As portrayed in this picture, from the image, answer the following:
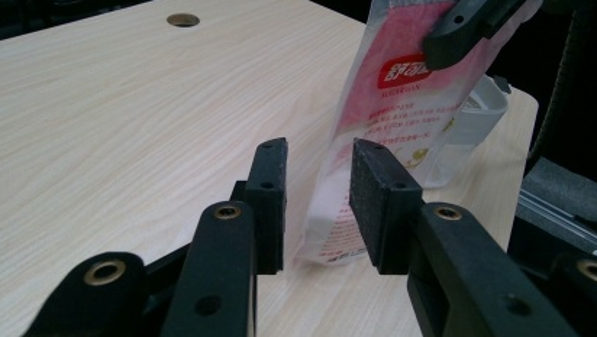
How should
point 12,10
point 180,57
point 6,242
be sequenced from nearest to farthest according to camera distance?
point 6,242
point 180,57
point 12,10

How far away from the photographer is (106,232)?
0.791 feet

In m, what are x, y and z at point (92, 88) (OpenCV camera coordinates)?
(-0.231, -0.089, 0.348)

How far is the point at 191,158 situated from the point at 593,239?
4.995ft

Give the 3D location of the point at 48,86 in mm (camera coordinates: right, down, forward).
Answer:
(-273, -90, 340)

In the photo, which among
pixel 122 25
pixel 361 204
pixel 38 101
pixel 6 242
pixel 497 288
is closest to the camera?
pixel 497 288

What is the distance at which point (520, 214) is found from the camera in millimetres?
1222

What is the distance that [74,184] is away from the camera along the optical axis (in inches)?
10.40

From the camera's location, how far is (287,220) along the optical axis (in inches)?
10.76

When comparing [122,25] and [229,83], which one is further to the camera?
[122,25]

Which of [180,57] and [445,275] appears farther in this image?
[180,57]

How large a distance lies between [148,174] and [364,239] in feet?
0.799

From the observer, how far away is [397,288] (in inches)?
9.73

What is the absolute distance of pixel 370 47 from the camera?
134 millimetres

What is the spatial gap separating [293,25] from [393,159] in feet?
1.637

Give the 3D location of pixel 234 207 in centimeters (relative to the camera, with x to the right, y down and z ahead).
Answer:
(-1.6, 1.0, 7.8)

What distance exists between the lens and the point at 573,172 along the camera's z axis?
4.697 feet

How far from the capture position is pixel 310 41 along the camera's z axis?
0.504 m

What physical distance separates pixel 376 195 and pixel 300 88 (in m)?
0.342

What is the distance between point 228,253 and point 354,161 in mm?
68

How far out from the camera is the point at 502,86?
493 mm

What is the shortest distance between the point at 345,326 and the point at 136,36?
0.445 metres

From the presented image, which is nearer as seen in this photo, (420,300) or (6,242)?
(420,300)
